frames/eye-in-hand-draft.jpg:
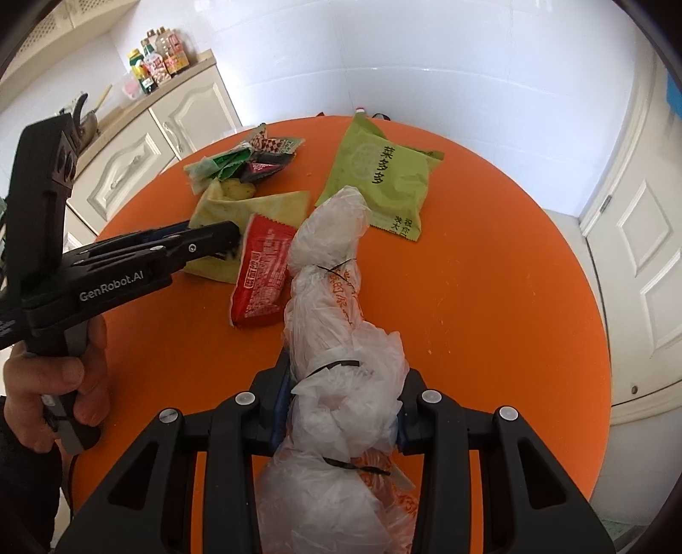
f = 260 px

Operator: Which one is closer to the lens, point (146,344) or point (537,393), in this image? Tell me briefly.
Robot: Point (537,393), I think.
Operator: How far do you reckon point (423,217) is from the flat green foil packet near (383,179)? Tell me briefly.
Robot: Roughly 37mm.
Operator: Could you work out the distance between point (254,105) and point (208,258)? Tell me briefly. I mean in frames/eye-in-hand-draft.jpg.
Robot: approx 1117mm
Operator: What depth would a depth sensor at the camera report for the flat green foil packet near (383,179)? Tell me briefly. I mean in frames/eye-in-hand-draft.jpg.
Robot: 162mm, roughly.
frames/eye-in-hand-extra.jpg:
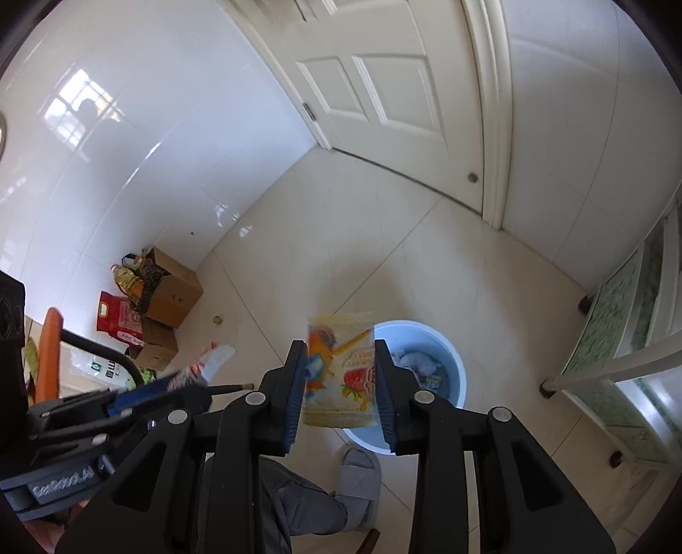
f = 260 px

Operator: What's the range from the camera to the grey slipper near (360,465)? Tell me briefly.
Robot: 570mm.
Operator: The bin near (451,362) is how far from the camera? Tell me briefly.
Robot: The bin near (451,362) sits about 431mm away.
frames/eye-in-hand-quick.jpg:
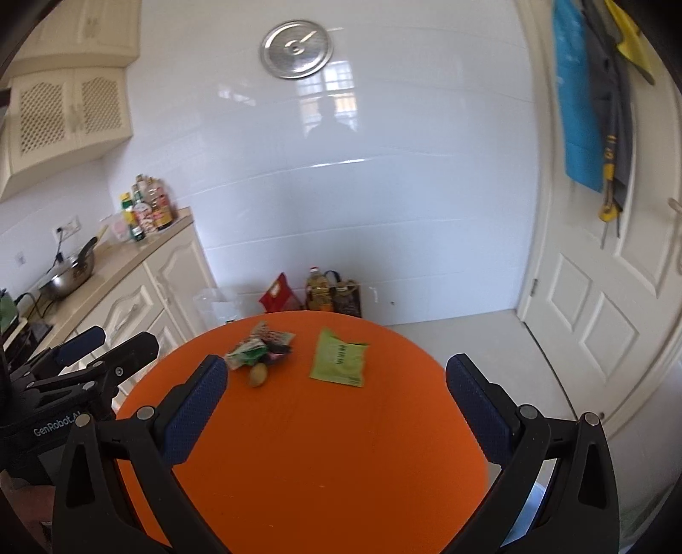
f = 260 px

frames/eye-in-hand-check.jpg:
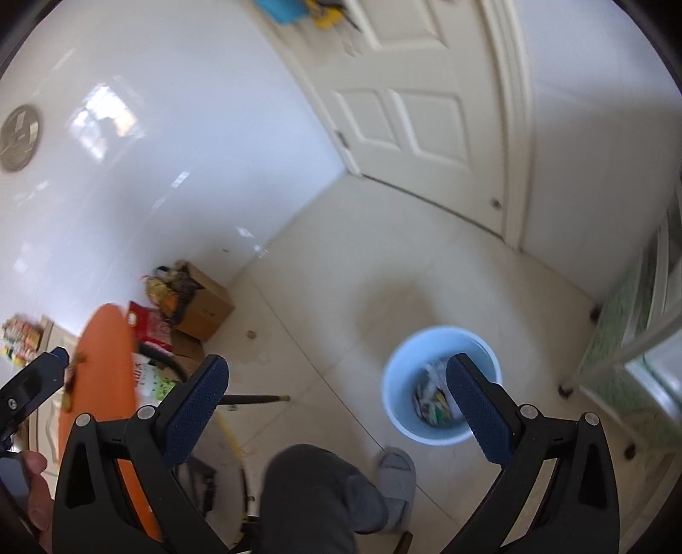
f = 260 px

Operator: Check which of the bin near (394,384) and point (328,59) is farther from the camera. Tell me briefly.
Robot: Point (328,59).
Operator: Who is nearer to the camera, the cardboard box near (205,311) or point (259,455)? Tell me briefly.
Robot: Pretty sure it's point (259,455).
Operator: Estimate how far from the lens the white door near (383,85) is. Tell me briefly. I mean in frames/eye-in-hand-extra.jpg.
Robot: The depth is 608mm.
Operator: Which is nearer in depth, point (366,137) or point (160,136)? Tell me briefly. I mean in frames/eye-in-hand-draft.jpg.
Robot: The nearer one is point (366,137).
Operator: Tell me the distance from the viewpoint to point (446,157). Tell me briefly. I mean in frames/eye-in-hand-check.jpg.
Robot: Around 773mm.
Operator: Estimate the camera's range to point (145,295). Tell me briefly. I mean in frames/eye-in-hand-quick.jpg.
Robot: 829mm from the camera.
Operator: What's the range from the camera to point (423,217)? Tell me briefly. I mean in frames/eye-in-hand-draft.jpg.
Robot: Somewhere near 166mm.
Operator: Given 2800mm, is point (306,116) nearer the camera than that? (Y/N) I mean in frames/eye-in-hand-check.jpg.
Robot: Y.
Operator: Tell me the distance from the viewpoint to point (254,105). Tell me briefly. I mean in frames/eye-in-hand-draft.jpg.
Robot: That's 939mm.
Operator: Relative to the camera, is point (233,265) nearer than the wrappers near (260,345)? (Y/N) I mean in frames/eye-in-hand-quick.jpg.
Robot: N.
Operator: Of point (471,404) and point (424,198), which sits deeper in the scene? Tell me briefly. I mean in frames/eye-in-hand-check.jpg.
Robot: The more distant is point (424,198).
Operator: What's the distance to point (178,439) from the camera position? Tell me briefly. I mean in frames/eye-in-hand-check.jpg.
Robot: Looks like 62mm.
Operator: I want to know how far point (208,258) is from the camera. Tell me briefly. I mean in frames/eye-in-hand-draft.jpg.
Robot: I'd say 170mm.
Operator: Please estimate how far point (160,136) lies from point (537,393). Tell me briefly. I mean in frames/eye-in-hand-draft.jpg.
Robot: It's about 1055mm.
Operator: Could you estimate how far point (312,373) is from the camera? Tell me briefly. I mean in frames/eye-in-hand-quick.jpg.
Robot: Depth: 373mm.
